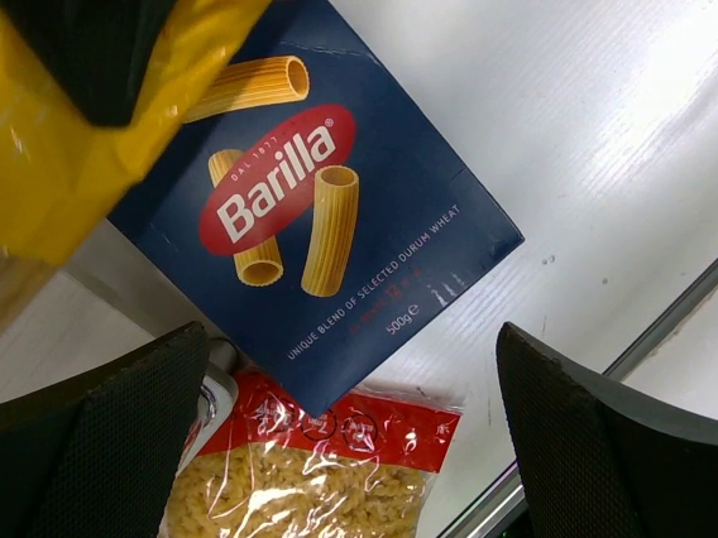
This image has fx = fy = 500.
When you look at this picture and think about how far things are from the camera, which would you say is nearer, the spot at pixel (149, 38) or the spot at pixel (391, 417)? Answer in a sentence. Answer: Between the spot at pixel (149, 38) and the spot at pixel (391, 417), the one that comes first in depth is the spot at pixel (149, 38).
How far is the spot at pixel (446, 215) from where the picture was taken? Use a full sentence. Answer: The distance from the camera to the spot at pixel (446, 215) comes out to 0.226 m.
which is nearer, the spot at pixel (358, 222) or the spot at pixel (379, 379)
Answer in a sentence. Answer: For the spot at pixel (358, 222) versus the spot at pixel (379, 379), closer to the camera is the spot at pixel (358, 222).
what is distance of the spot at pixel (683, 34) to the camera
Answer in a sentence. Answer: The range from the camera to the spot at pixel (683, 34) is 0.283 m.
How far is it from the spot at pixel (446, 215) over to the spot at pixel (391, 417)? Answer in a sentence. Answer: The distance of the spot at pixel (446, 215) from the spot at pixel (391, 417) is about 0.144 m.
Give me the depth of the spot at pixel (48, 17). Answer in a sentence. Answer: Looking through the camera, the spot at pixel (48, 17) is about 0.121 m away.
